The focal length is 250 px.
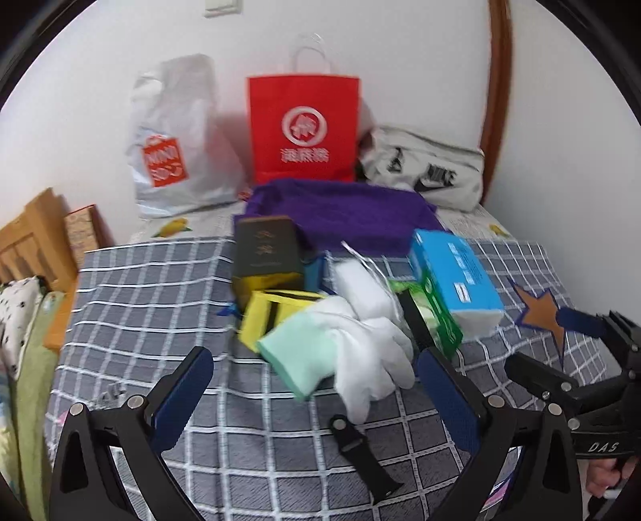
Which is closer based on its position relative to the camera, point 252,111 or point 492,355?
point 492,355

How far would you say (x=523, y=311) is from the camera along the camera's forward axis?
0.944 ft

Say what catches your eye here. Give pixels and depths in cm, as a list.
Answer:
- mint cloth (294, 360): 21.3 cm
- white glove (360, 344): 19.1 cm

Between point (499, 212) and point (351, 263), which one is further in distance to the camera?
point (499, 212)

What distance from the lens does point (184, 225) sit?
16.83 inches

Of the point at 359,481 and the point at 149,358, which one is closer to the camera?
the point at 359,481

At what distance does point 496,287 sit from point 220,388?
42.0 cm

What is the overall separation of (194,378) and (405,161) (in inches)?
22.19

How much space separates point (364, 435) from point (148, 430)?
18.8 centimetres

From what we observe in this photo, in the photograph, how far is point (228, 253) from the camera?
346 mm

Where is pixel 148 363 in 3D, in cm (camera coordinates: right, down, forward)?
(-18.9, 9.5, 21.7)

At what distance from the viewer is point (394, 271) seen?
1.157 ft

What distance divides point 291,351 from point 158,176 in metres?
0.418

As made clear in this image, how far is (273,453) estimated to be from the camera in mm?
167

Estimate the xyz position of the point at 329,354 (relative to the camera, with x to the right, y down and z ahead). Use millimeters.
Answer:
(12, 67, 211)

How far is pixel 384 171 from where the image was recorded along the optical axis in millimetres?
505

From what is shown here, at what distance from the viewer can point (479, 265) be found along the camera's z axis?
0.278m

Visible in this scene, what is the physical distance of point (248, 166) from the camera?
51.7 centimetres
